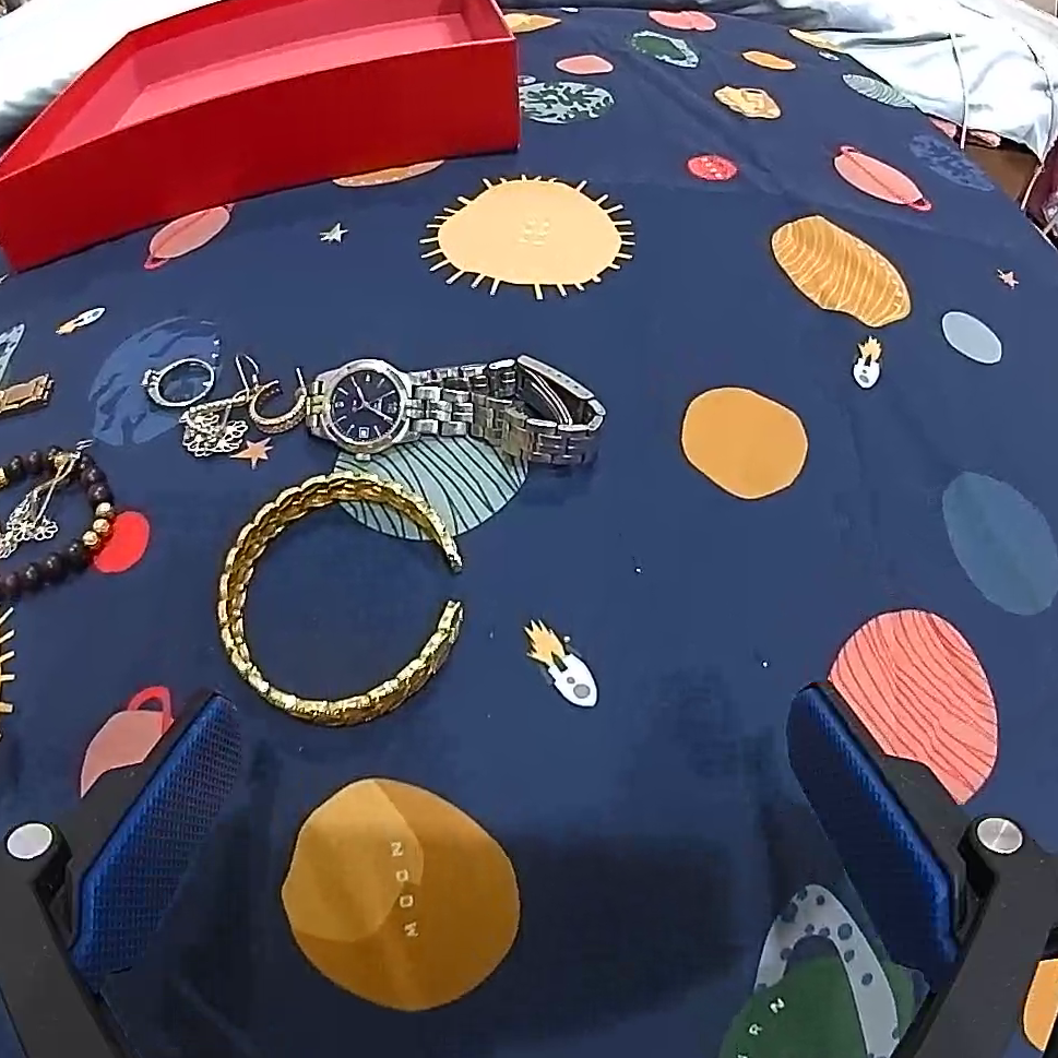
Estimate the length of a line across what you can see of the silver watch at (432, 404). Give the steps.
True span: about 7.6 cm
Edges: (308, 397), (604, 415)
Apparent span = sqrt((604 - 308)^2 + (415 - 397)^2) = 297 px
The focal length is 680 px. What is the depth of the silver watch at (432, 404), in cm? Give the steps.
Distance from the camera = focal length * true span / apparent span = 680 * 7.6 / 297 = 17.4 cm
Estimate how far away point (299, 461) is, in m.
0.172
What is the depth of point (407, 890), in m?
0.115
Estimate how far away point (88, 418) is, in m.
0.187
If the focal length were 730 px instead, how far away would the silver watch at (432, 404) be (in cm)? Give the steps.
Distance from the camera = focal length * true span / apparent span = 730 * 7.6 / 297 = 18.7 cm
